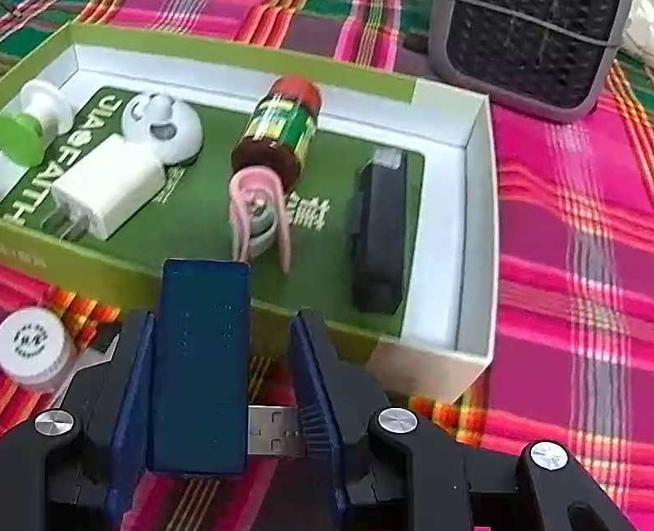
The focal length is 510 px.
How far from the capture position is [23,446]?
0.219 ft

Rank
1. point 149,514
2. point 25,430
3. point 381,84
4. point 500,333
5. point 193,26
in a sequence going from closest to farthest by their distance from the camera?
point 25,430, point 149,514, point 500,333, point 381,84, point 193,26

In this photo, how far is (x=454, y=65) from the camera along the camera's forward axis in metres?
0.280

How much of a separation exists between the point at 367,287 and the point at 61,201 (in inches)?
5.13

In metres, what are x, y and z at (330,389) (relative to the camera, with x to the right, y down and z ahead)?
(0.001, 0.023, 0.094)

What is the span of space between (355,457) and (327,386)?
1.8 cm

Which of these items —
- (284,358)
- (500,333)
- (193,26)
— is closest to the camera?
(284,358)

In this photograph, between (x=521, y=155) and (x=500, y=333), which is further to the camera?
(x=521, y=155)

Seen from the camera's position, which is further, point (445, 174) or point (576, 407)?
point (445, 174)

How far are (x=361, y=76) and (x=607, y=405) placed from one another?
7.50 inches

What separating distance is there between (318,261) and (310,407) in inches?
4.51

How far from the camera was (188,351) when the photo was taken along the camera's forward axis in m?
0.111

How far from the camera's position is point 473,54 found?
0.886 ft

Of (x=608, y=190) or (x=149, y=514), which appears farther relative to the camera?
(x=608, y=190)

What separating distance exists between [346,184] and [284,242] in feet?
0.194

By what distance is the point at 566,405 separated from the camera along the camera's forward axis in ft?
0.601

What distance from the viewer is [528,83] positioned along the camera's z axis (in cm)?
27.1

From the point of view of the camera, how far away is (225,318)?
0.383ft

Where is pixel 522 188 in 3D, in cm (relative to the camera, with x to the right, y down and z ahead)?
(10.2, -3.6, 25.0)

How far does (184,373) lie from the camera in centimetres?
10.9

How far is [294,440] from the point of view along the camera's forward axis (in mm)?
108

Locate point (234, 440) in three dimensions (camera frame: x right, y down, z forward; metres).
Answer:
(-0.018, 0.038, 0.104)

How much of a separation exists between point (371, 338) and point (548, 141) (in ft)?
0.660
